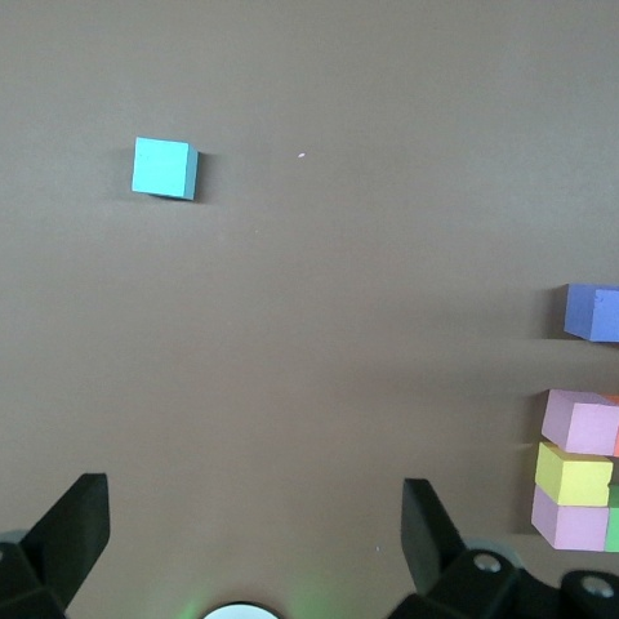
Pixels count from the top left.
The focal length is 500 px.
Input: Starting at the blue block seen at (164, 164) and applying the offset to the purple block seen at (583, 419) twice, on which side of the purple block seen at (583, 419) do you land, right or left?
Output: right
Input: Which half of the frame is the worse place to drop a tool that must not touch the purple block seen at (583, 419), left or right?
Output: right
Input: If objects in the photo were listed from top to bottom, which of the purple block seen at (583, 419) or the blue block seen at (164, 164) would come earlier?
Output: the blue block
